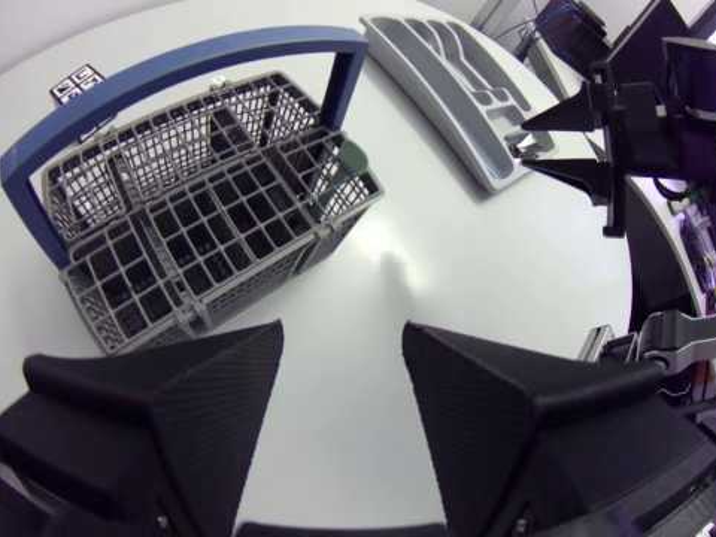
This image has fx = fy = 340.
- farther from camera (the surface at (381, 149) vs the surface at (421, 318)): The surface at (381, 149)
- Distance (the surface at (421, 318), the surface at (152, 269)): 270 millimeters
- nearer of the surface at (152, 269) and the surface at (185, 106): The surface at (152, 269)
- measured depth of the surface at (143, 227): 176 millimeters
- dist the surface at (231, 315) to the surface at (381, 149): 279 millimeters
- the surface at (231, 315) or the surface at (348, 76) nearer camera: The surface at (348, 76)
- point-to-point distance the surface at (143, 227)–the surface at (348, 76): 160 millimeters
